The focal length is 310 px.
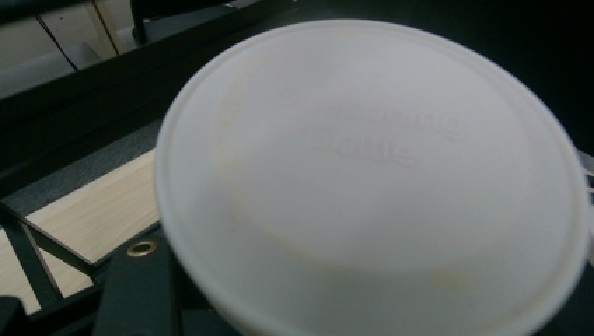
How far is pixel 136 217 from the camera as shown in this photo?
40.8cm

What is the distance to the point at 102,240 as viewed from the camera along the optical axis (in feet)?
1.287

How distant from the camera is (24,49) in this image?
1.241 m

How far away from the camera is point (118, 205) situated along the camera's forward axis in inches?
16.59

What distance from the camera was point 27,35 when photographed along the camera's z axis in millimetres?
1224

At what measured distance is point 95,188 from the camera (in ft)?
1.440
